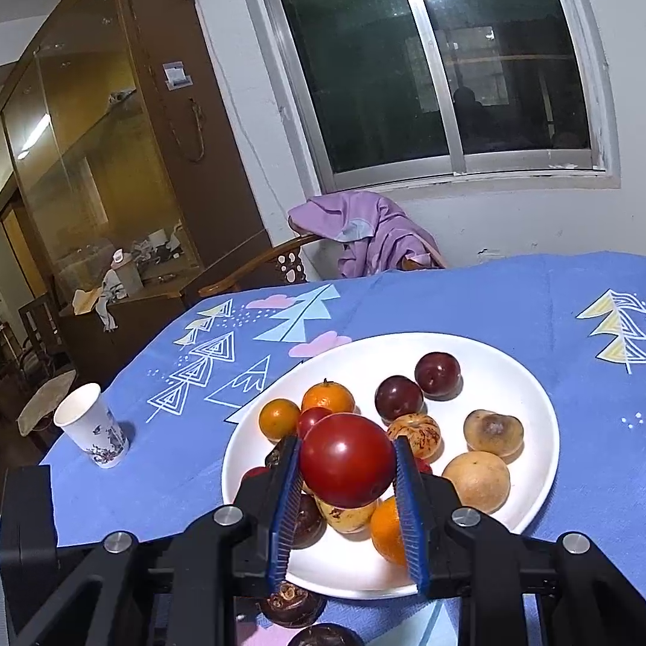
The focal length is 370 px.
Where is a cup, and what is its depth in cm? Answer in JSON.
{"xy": [90, 433], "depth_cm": 33.3}
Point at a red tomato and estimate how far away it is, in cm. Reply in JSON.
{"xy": [347, 461], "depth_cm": 10.3}
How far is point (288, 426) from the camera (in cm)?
30.3
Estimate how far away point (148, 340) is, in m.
1.249
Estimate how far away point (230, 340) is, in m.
0.535
